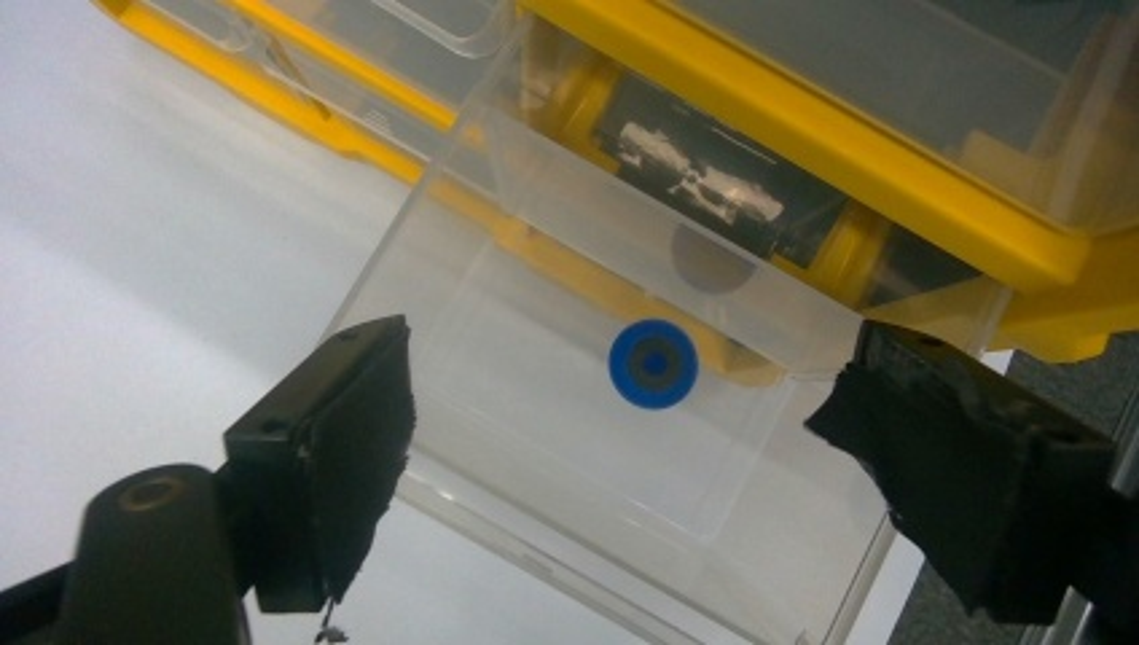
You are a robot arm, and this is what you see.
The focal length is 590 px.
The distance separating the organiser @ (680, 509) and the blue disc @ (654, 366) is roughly 15 cm.
